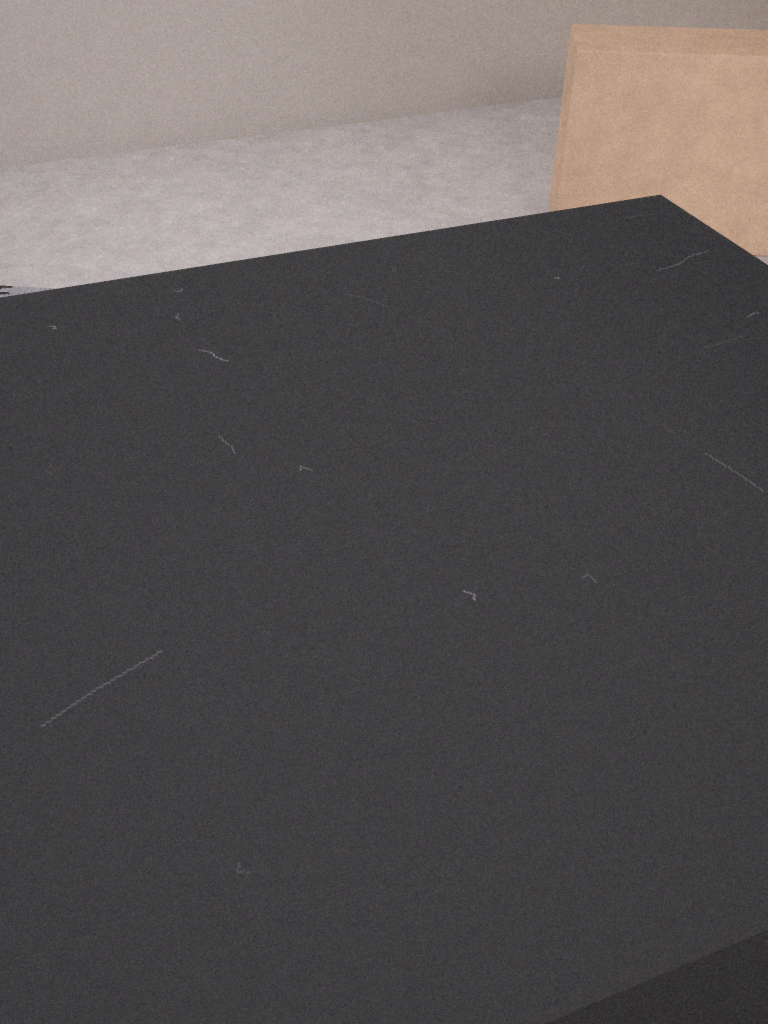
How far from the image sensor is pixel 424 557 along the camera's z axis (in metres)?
0.158

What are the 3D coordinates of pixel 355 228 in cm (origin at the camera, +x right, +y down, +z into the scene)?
(-7.0, -69.8, 231.8)

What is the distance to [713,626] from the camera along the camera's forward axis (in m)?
0.147

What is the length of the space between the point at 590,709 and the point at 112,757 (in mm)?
67

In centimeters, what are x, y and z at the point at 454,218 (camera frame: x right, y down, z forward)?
(17.7, -73.9, 236.8)

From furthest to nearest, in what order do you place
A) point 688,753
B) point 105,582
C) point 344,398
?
point 344,398 > point 105,582 > point 688,753

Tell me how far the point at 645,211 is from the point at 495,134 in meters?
2.788

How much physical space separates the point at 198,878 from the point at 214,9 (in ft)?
9.388

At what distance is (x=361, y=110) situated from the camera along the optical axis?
2889 mm

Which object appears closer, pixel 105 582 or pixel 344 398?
pixel 105 582

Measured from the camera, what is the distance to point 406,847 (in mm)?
118

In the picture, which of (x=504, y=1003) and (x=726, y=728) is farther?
(x=726, y=728)

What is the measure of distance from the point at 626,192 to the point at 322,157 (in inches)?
37.32

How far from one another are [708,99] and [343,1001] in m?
2.224

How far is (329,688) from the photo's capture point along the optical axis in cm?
13.7

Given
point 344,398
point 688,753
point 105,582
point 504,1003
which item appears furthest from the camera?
point 344,398

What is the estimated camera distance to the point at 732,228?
2.175 m

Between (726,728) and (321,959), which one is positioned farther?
(726,728)

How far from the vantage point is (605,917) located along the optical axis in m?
0.111

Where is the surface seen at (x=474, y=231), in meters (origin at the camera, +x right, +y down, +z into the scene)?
(0.025, -0.077, 0.257)

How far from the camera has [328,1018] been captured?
0.103 meters

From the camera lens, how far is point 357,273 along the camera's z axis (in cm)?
23.8
